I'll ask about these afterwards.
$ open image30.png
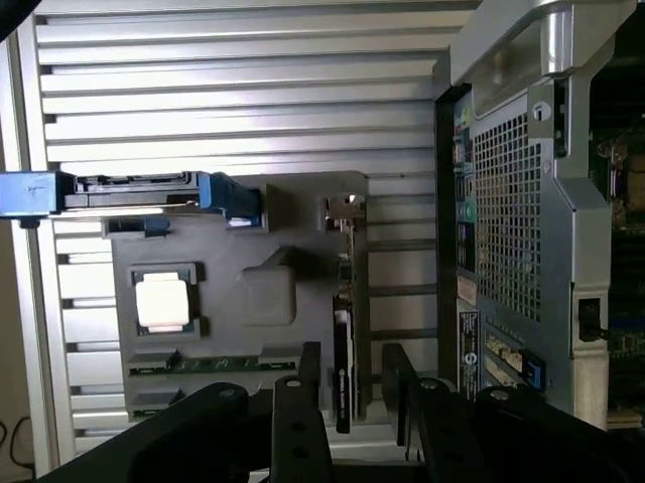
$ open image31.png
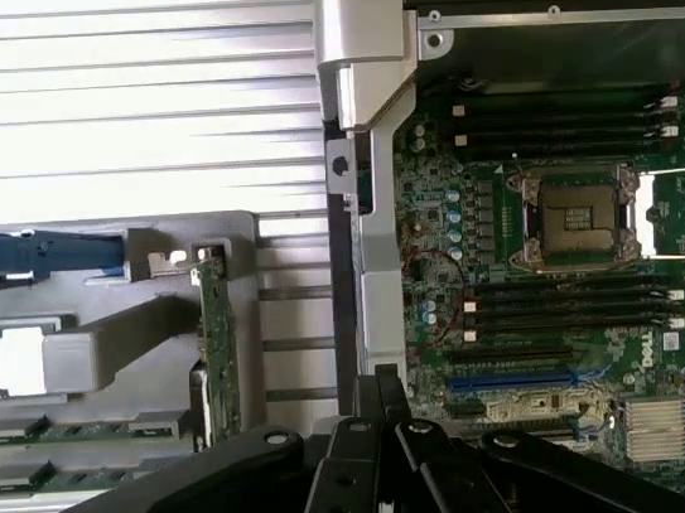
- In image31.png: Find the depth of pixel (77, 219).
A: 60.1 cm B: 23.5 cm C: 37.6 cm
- C: 37.6 cm
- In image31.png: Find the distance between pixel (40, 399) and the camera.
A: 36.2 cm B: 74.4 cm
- A: 36.2 cm
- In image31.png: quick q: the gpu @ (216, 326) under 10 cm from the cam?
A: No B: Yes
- A: No
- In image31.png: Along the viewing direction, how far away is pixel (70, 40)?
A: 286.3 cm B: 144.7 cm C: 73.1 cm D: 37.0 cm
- D: 37.0 cm
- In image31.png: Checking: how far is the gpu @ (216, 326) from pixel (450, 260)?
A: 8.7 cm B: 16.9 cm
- B: 16.9 cm
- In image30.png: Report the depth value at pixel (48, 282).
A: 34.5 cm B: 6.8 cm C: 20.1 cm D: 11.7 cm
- A: 34.5 cm
